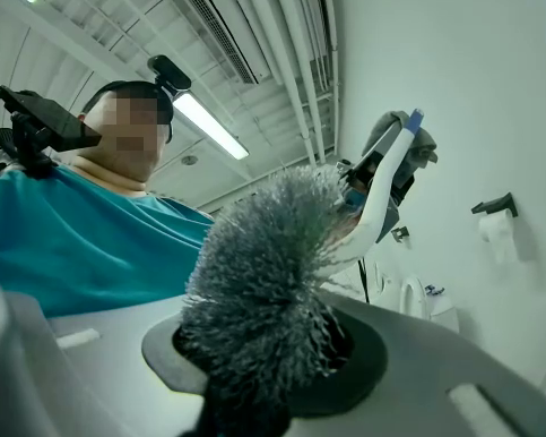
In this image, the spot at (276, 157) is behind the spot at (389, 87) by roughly 220cm.
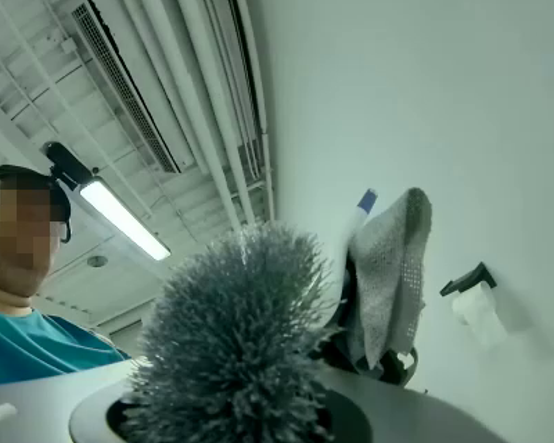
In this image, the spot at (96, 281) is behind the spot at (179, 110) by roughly 70cm.
